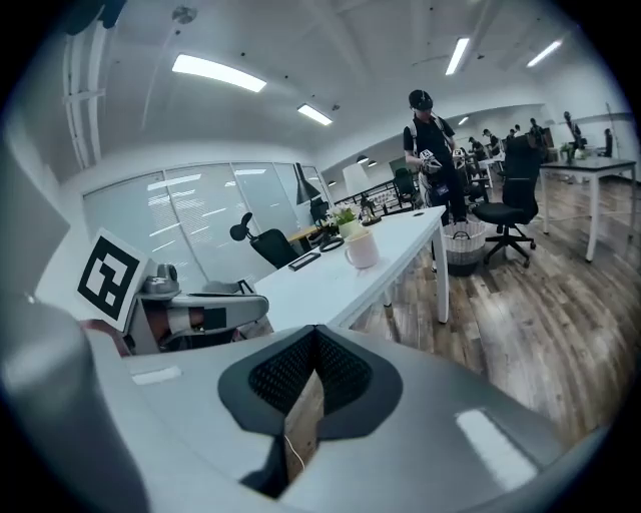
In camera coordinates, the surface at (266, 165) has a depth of 9 feet.
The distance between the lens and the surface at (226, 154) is 7 feet.
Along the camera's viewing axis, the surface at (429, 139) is 3 feet out.
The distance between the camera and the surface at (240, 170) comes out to 8 feet.
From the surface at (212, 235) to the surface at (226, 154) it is 5 feet.
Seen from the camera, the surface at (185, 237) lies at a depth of 5 feet.
